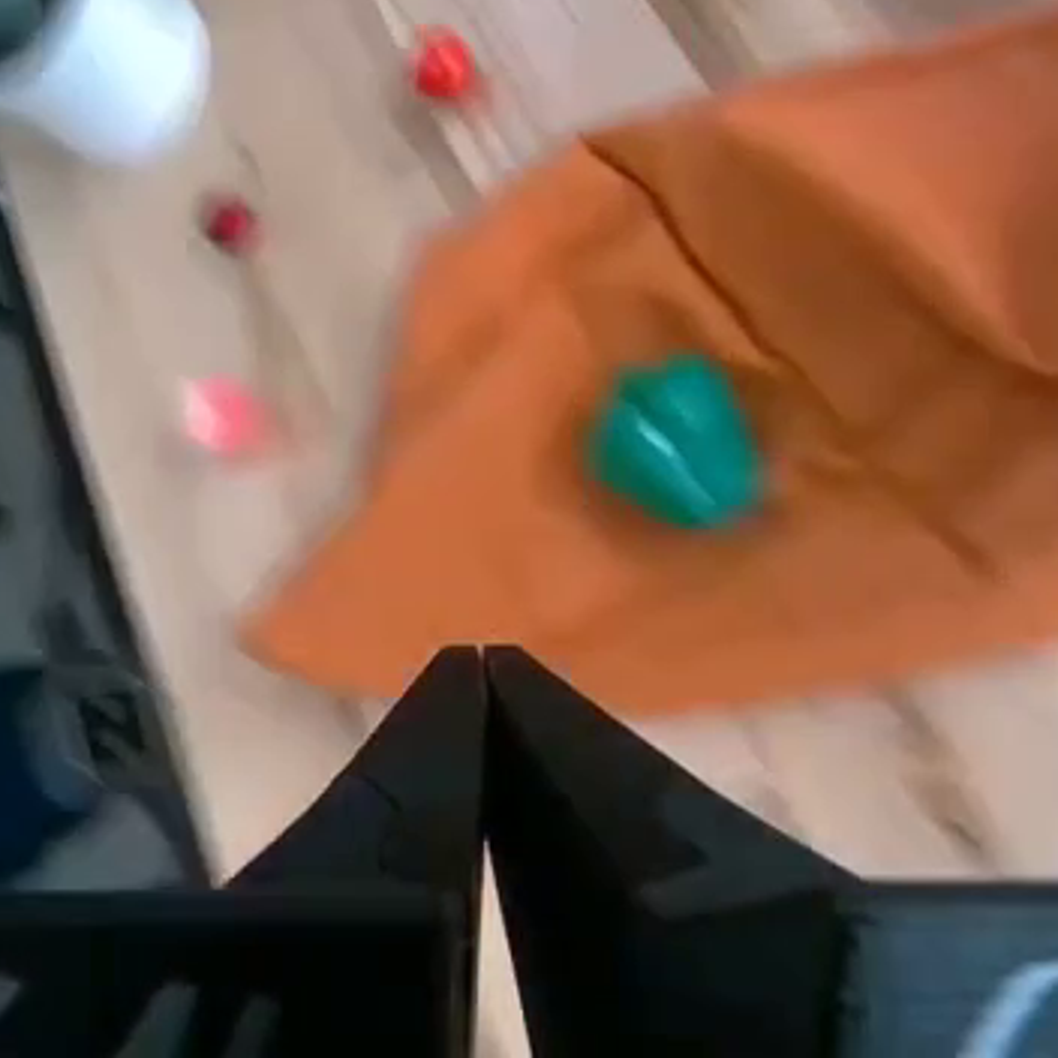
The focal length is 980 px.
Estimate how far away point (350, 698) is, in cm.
38.2
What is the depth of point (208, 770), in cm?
41.4
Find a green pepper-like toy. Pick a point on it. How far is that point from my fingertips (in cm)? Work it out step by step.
Where the fingertips would meet: at (494, 683), depth: about 10.9 cm
Green pepper-like toy: at (674, 458), depth: about 29.0 cm
Forward = object depth - fingertip depth = 29.0 - 10.9 = 18.1 cm
Right of the fingertips: about 7.1 cm
Down from the fingertips: about -3.6 cm
Total distance = sqrt(forward^2 + right^2 + down^2) = sqrt(18.1^2 + 7.1^2 + (-3.6)^2) = 19.8 cm
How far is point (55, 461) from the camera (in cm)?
48.8
